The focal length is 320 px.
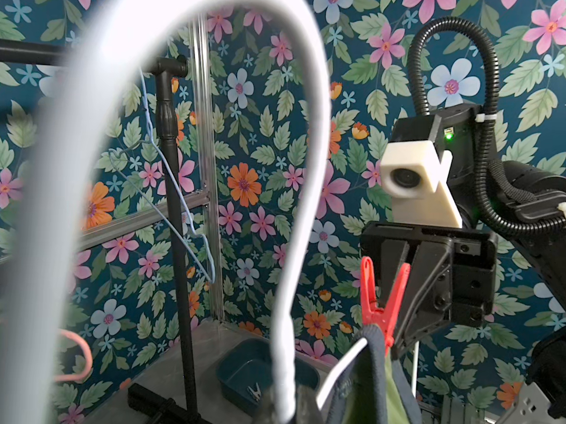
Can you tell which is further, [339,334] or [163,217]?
[339,334]

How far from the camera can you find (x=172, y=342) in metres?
0.967

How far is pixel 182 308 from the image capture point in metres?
0.586

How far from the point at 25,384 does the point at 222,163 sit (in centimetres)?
92.4

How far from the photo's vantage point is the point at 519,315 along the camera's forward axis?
64.9 centimetres

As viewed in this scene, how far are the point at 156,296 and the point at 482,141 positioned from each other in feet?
2.827

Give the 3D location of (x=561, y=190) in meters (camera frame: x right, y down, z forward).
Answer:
(0.268, -0.019, 0.297)

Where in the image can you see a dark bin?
[262, 378]

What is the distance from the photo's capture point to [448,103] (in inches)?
23.86

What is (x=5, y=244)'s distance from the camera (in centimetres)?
58.7

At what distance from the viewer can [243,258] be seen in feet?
3.283

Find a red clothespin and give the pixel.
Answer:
[377, 316]

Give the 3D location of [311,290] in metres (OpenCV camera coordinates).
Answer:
(0.084, 0.214, 0.903)

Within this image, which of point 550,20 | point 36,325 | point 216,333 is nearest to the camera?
point 36,325

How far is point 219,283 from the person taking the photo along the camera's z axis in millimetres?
1053

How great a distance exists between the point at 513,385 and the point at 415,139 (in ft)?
2.512

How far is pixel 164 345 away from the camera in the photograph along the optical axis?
951mm

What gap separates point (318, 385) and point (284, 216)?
0.410 m

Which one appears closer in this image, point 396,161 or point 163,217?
point 396,161
